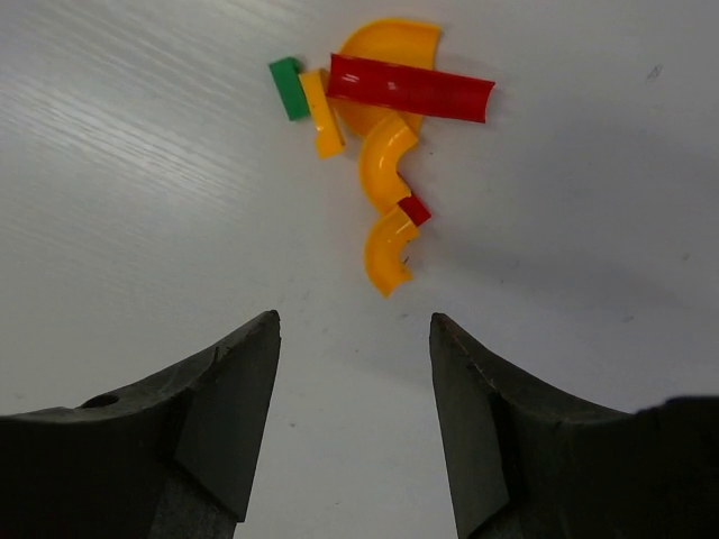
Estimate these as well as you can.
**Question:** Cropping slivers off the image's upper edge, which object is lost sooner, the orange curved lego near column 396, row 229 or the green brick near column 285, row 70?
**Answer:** the green brick

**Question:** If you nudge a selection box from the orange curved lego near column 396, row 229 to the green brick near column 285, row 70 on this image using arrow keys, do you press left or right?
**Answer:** left

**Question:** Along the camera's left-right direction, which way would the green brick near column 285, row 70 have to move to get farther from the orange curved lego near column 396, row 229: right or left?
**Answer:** left

